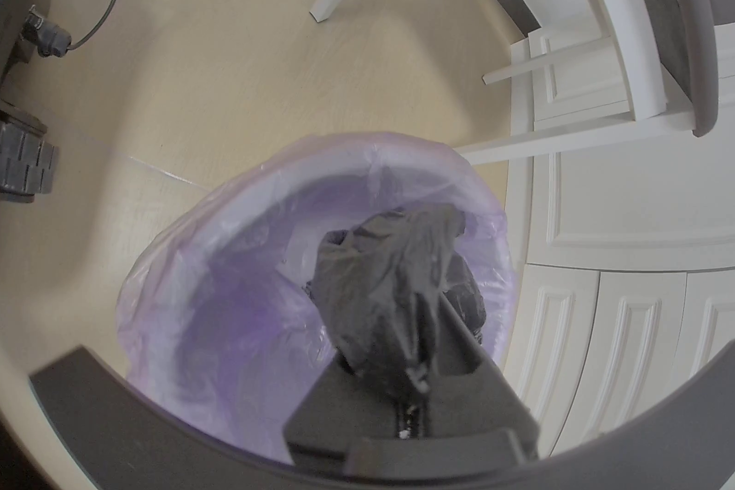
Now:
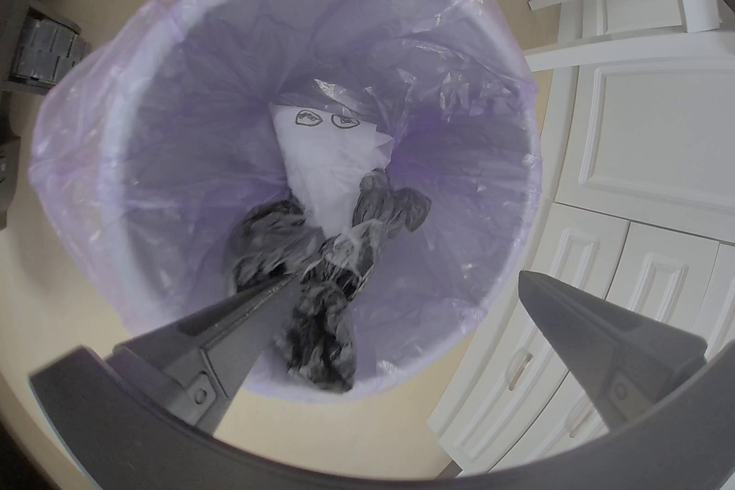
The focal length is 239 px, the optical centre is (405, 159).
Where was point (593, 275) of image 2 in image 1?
[573, 325]
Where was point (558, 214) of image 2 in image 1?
[532, 274]
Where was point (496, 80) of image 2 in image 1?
[476, 218]
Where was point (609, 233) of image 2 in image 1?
[582, 285]
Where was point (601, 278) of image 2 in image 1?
[582, 327]
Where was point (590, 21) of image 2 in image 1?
[540, 90]
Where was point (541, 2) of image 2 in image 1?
[494, 76]
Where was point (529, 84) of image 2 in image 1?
[500, 218]
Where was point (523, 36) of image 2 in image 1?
[481, 111]
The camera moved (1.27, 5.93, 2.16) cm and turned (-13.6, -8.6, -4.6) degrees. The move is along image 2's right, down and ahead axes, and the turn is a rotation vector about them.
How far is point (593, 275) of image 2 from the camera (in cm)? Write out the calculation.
In image 1: (573, 325)
Lens distortion: too large to triangulate
Estimated depth: about 37.8 cm
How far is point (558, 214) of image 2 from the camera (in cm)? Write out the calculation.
In image 1: (532, 274)
Lens distortion: too large to triangulate
Estimated depth: about 48.7 cm
